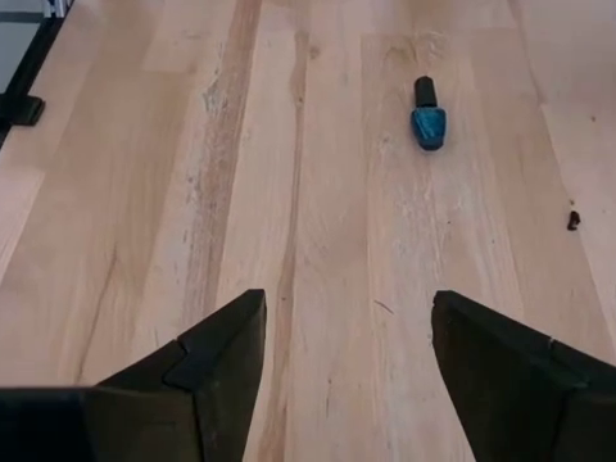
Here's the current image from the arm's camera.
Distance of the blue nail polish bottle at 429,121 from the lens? Depth: 11.9 in.
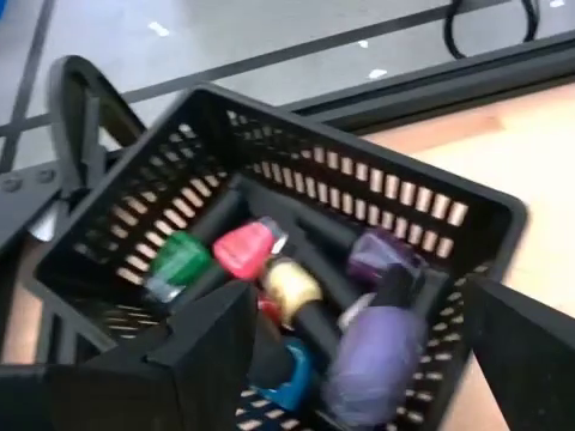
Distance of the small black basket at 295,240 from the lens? Depth: 7.2 in.
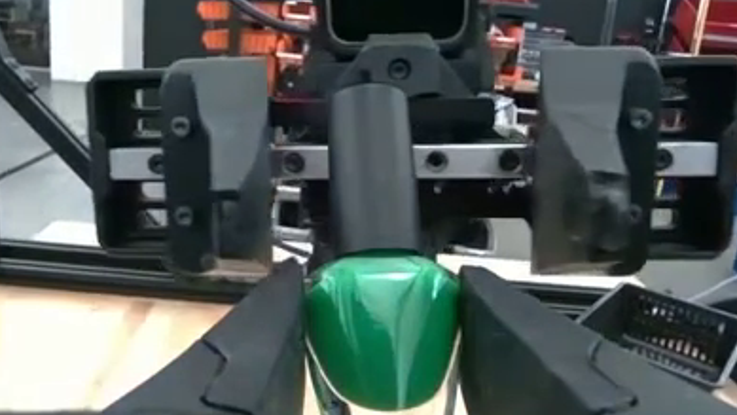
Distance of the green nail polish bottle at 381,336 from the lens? Depth: 3.7 in.
